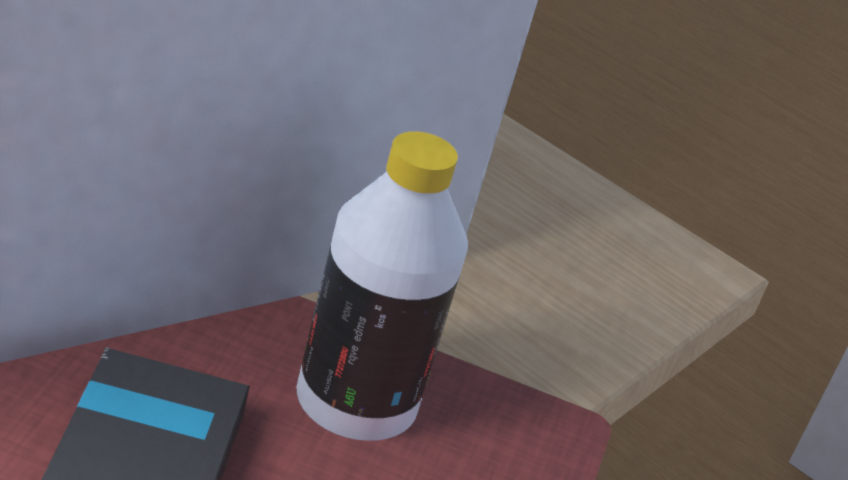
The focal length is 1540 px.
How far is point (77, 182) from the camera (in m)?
0.69
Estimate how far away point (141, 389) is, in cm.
71.4
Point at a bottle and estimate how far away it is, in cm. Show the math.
Location: (385, 295)
Opposite edges: (325, 269), (451, 301)
Span in pixels = √((451 - 325)² + (301 - 269)²) = 130 px
Physical span ≈ 6.0 cm
Distance = focal length · physical span / span in pixels = 1540 · 6.0 / 130 = 71.1 cm
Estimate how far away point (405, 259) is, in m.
0.69
